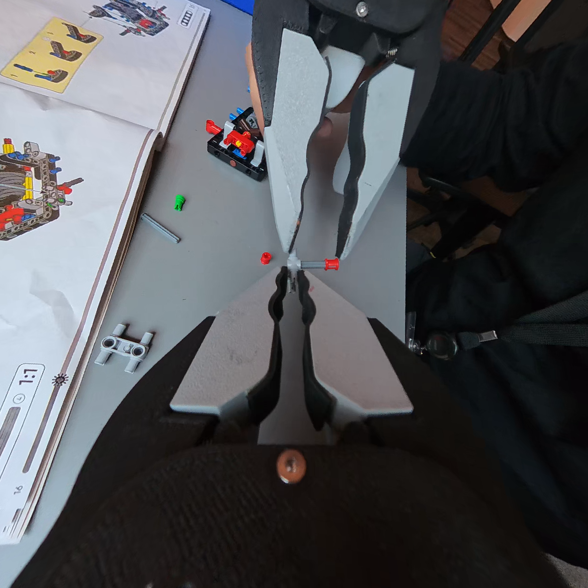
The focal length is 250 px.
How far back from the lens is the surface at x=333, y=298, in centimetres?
10.6 cm.
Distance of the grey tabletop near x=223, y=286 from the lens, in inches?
7.3 in.
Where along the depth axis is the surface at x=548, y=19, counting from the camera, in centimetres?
81.6 cm.
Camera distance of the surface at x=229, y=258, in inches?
7.7 in.
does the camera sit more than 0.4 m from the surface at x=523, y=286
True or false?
False.
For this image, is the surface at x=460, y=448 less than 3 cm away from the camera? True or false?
False.
